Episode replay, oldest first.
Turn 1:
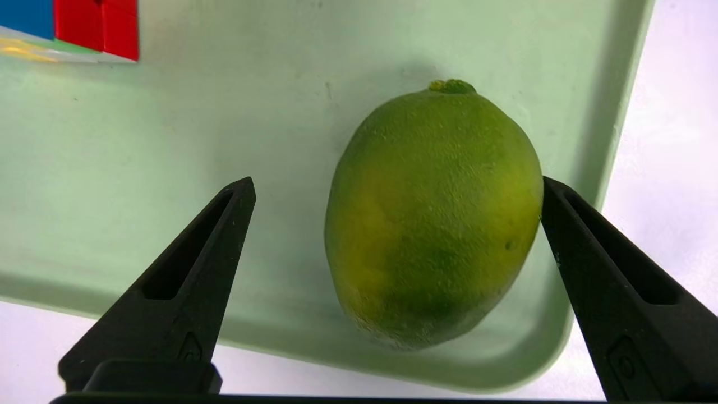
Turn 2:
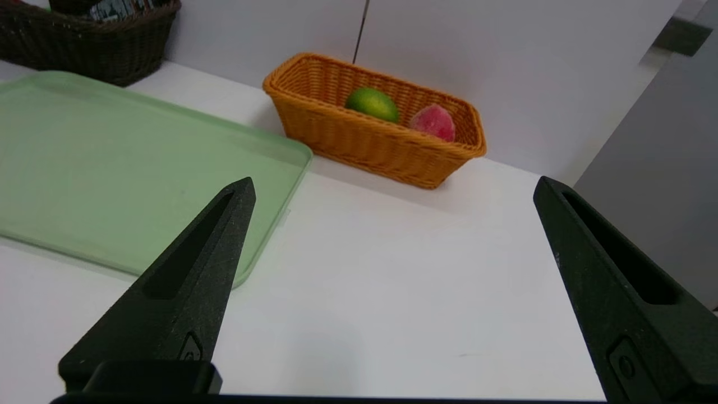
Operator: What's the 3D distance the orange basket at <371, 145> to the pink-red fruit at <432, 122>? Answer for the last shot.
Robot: Approximately 10.1 centimetres
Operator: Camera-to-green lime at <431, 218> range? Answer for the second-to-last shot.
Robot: Approximately 8.7 centimetres
